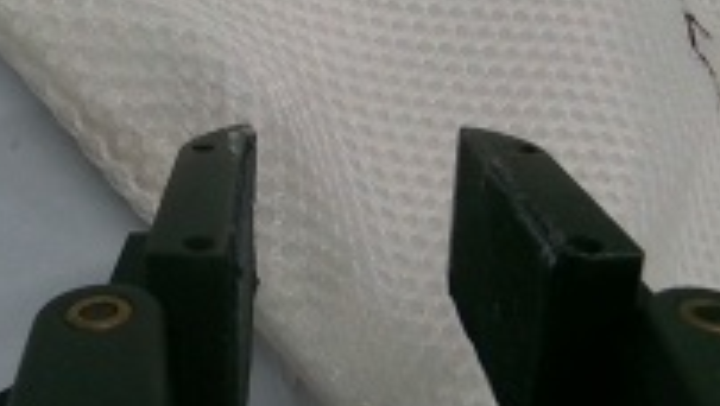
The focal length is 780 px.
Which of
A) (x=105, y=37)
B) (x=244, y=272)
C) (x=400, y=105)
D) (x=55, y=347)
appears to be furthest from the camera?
(x=400, y=105)

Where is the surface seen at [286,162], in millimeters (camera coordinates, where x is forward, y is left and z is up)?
(133, 13, 7)

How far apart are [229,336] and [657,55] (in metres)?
0.145

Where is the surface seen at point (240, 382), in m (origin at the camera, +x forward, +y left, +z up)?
(0.081, 0.013, -0.019)

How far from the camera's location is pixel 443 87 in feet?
0.538

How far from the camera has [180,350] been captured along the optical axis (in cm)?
7.7

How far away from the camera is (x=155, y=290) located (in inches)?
2.97

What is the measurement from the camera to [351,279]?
5.29 inches

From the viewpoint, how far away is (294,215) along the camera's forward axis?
0.436 feet

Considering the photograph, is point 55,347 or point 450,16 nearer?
point 55,347

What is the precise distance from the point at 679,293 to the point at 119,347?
2.11 inches

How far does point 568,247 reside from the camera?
0.078 meters

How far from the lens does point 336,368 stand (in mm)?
135

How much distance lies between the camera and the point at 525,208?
0.287 feet

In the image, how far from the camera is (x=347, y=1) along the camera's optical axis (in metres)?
0.163

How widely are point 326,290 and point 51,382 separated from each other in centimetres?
7.6

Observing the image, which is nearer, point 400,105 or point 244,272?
point 244,272

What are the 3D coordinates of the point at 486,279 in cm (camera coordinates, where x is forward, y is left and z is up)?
(9.6, -1.5, -0.9)

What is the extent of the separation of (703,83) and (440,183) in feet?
0.277

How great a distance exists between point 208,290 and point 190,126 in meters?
0.057

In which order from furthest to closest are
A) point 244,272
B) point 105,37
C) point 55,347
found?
point 105,37, point 244,272, point 55,347

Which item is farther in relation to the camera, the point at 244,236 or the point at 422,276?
the point at 422,276

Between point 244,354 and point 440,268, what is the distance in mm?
64
